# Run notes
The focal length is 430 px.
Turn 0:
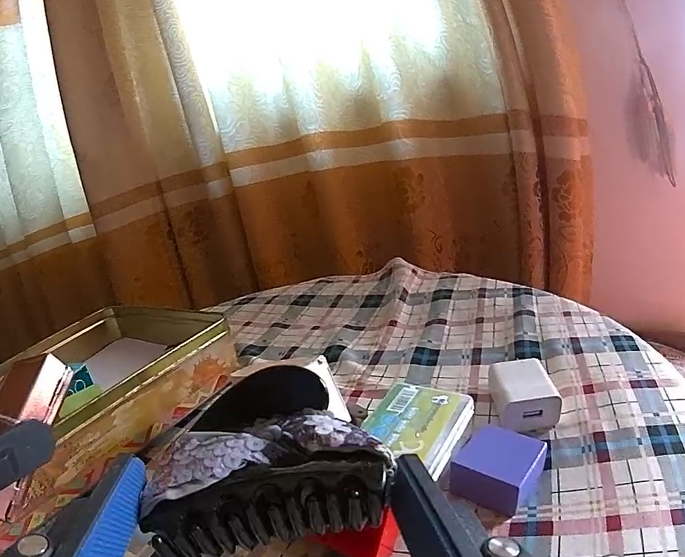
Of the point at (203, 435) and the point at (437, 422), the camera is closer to the point at (203, 435).
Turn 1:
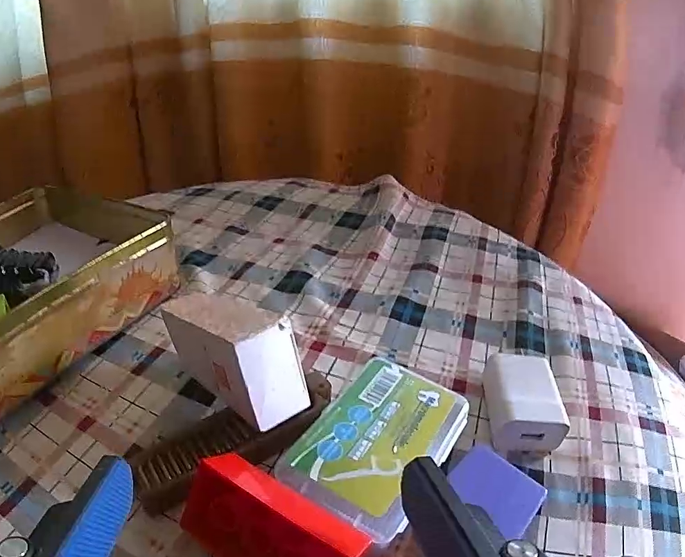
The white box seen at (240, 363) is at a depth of 146 mm.
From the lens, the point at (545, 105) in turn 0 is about 565 mm away.
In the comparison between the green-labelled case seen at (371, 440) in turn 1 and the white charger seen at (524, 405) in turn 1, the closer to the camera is the green-labelled case.
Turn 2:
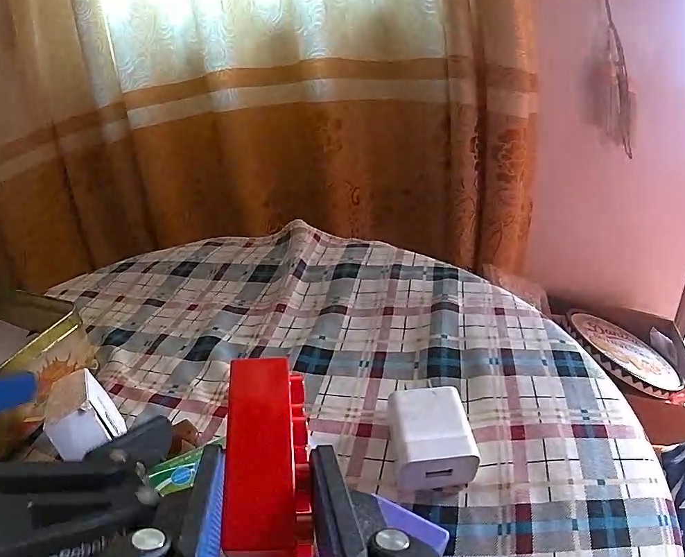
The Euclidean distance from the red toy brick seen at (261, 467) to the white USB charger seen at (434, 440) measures 99 mm.
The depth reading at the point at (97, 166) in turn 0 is 738 mm.
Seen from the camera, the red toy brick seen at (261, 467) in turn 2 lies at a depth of 103 mm.
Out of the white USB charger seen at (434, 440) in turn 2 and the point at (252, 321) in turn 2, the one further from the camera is the point at (252, 321) in turn 2.
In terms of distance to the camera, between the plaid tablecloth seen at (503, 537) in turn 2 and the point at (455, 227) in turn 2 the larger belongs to the point at (455, 227) in turn 2.
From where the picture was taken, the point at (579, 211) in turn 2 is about 709 mm away.
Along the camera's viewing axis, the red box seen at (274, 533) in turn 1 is 115 mm out.
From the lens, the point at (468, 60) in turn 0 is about 618 mm away.
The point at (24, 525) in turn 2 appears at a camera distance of 74 mm.
